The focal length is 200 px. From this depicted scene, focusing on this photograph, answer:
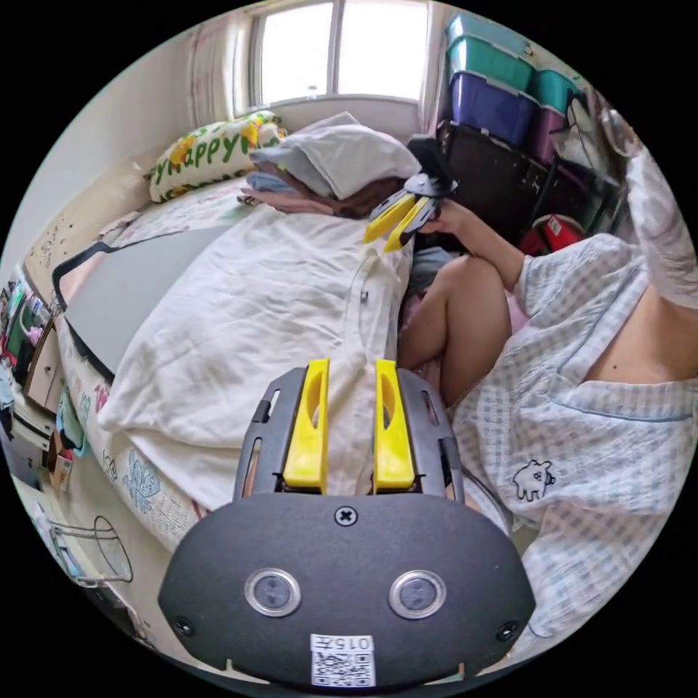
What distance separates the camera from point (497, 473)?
25.6cm

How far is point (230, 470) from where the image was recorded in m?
0.175

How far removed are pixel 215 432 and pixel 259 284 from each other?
19.7cm

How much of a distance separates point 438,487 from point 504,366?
0.370 meters

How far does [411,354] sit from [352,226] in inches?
13.64

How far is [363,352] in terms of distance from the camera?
0.244 metres

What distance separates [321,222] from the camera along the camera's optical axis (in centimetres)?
38.7

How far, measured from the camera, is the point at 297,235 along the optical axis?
0.357 metres

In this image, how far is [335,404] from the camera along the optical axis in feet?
0.679

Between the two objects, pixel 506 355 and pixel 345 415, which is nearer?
pixel 345 415

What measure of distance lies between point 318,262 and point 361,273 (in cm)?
7.4

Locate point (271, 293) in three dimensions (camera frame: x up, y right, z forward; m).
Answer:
(0.084, -0.107, 0.249)

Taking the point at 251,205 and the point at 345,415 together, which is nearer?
the point at 345,415

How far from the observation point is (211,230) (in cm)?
45.4

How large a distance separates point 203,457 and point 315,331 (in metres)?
0.202

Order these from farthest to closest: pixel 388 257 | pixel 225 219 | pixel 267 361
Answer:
pixel 225 219
pixel 388 257
pixel 267 361

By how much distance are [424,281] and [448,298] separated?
41.5 cm

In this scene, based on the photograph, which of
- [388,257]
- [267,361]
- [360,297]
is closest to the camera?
[267,361]

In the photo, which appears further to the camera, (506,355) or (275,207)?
(275,207)

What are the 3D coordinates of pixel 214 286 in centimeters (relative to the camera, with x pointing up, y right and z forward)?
(10.0, -19.8, 24.1)

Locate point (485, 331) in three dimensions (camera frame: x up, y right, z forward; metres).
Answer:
(0.052, 0.272, 0.365)

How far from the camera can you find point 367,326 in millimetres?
269

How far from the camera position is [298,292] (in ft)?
0.852
